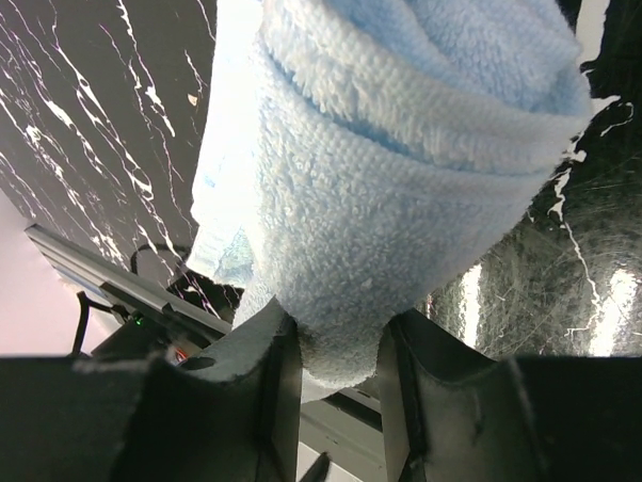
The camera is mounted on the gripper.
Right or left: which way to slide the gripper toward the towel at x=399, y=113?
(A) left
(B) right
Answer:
B
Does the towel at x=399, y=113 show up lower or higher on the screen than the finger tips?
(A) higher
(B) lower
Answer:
A
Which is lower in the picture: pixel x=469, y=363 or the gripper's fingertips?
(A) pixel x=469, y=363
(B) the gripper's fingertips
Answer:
A
